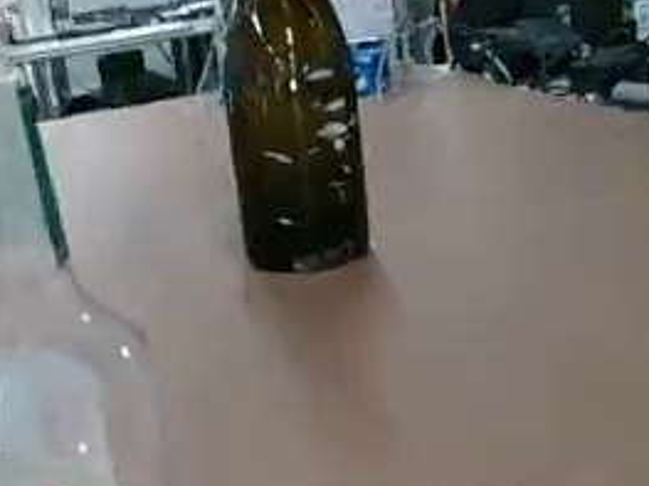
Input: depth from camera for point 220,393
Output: roughly 17.9in
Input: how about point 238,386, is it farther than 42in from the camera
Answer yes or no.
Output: no
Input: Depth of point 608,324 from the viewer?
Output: roughly 19.4in
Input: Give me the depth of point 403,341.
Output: roughly 19.6in
